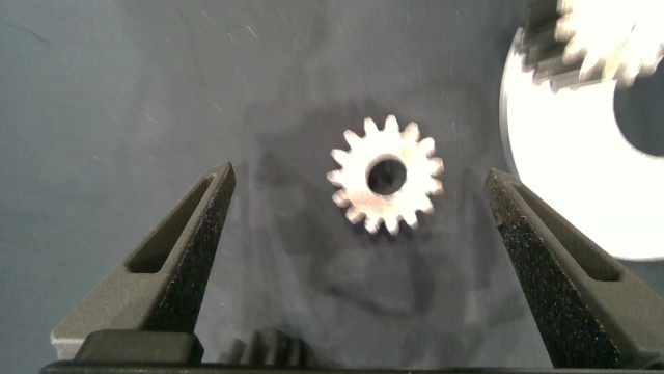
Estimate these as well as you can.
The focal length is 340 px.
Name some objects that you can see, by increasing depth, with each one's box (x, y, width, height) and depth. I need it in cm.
small white gear: [555, 0, 109, 86], 10.8 cm
small white gear: [327, 115, 117, 120], 12.5 cm

